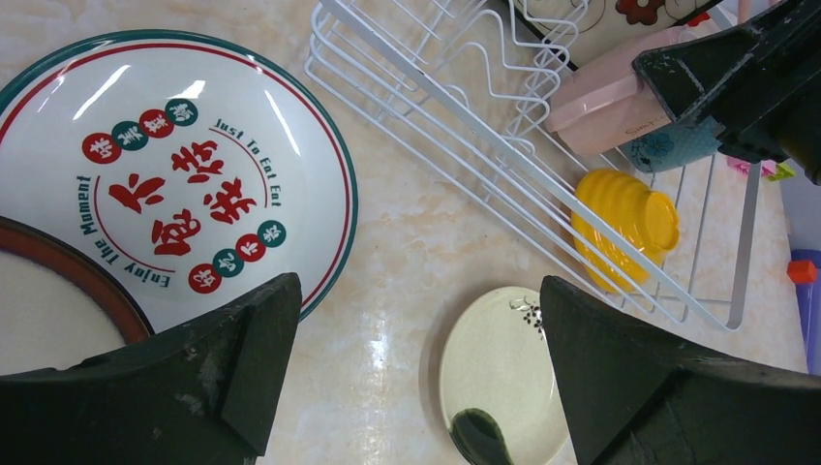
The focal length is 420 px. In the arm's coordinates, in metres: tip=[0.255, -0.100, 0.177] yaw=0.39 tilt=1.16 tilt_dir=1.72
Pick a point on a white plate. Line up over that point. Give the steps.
White plate: at (175, 160)
Where the gripper would land: (313, 306)
Offset right in the picture ≈ -0.089 m
Offset up in the picture ≈ 0.088 m
Picture right, in the arm's axes = (cos(yaw), sin(yaw)) = (cos(0.39), sin(0.39)) = (0.925, 0.380)
Picture up, in the arm's axes = (-sin(yaw), cos(yaw)) = (-0.380, 0.925)
Move = offset right × picture right + offset up × picture up = -0.089 × (0.925, 0.380) + 0.088 × (-0.380, 0.925) = (-0.116, 0.048) m
Target = tip + move = (0.255, -0.100) + (-0.116, 0.048) = (0.139, -0.052) m
Distance to move = √((-0.116)² + 0.048²) = 0.126 m
Lined up already (within 0.02 m)? 0.126 ≥ 0.02, so no
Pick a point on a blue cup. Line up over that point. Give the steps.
Blue cup: at (674, 145)
Where the gripper would land: (313, 306)
Offset right in the picture ≈ 0.331 m
Offset up in the picture ≈ 0.163 m
Picture right, in the arm's axes = (cos(yaw), sin(yaw)) = (cos(0.39), sin(0.39)) = (0.925, 0.380)
Picture up, in the arm's axes = (-sin(yaw), cos(yaw)) = (-0.380, 0.925)
Move = offset right × picture right + offset up × picture up = 0.331 × (0.925, 0.380) + 0.163 × (-0.380, 0.925) = (0.244, 0.277) m
Target = tip + move = (0.255, -0.100) + (0.244, 0.277) = (0.499, 0.177) m
Distance to move = √(0.244² + 0.277²) = 0.369 m
Lined up already (within 0.02 m)? 0.369 ≥ 0.02, so no
